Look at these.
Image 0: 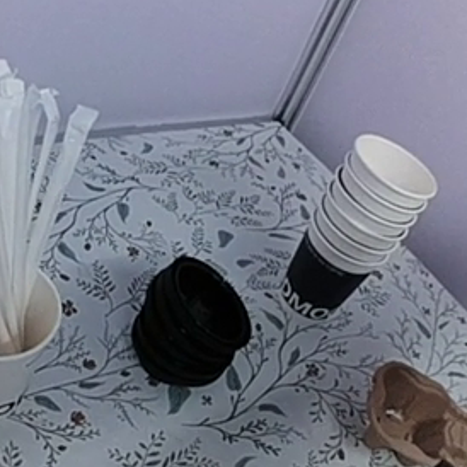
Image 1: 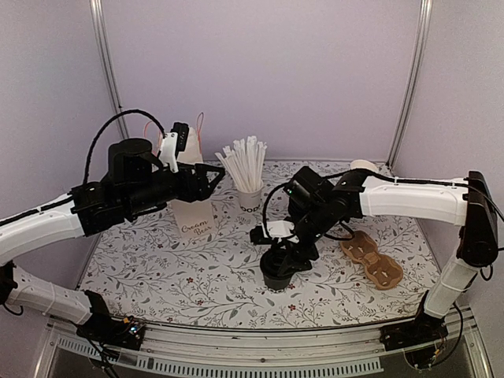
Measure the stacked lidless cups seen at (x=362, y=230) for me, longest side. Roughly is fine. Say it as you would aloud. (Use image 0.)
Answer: eight inches
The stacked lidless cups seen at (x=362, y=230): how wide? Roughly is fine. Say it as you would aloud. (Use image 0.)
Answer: three inches
